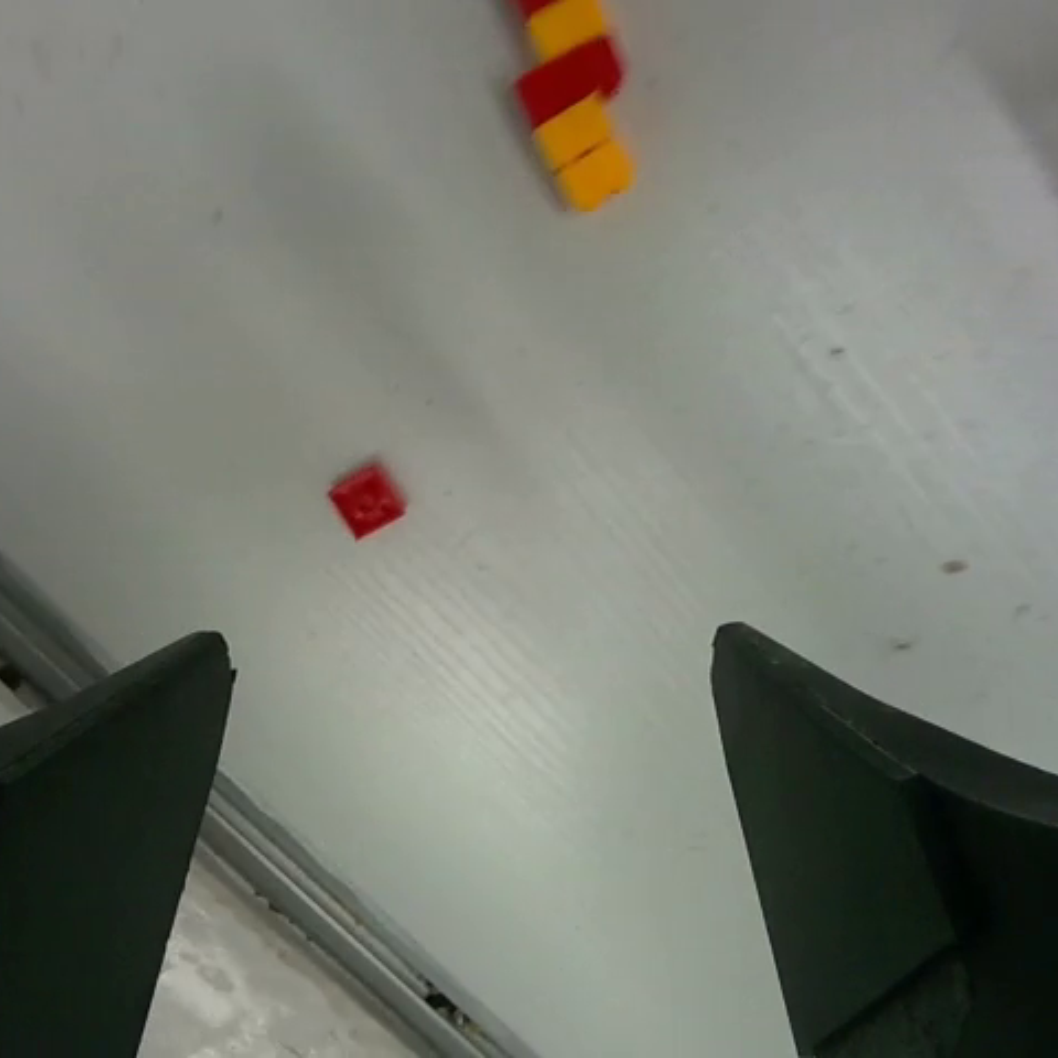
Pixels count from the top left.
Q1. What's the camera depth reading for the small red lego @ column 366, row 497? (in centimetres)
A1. 24.0 cm.

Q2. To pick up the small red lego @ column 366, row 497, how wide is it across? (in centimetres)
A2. 1.7 cm.

